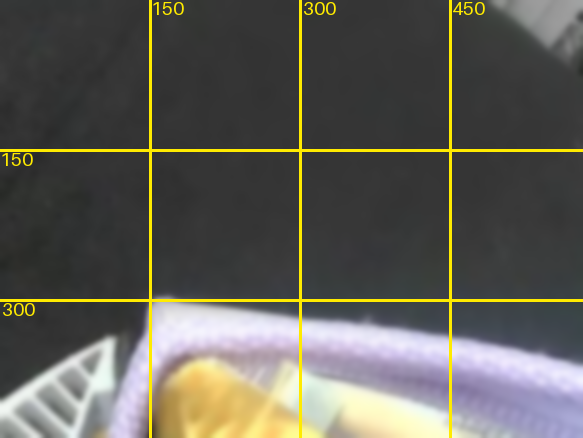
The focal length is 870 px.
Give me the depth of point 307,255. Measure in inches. About 13.1 in.
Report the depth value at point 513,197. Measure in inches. About 15.3 in from the camera.
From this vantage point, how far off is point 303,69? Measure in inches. I'd say 14.1 in.
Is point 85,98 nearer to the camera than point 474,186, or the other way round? Should be point 85,98.
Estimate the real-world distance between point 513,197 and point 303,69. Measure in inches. Best guess: 4.3 in.
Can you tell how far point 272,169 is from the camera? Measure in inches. 13.3 in.
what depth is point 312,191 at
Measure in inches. Somewhere near 13.5 in.
